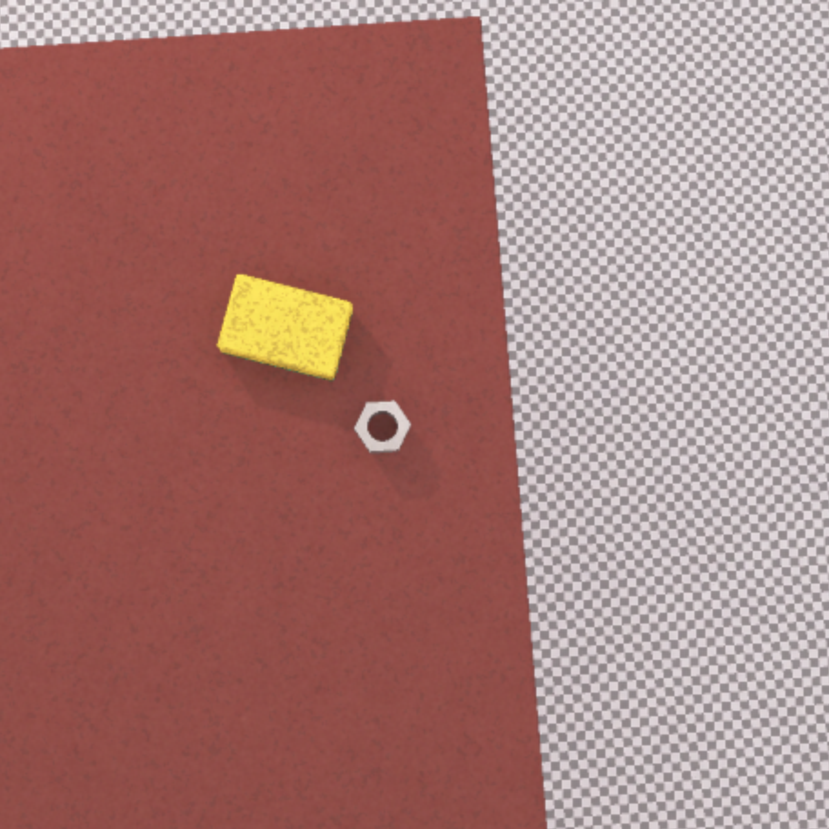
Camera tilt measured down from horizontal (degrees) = 83
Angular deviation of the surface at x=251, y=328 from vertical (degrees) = 90
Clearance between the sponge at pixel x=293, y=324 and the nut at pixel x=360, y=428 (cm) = 3.4
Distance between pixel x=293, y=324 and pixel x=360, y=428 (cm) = 9.8
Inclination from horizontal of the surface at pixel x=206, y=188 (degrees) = 0
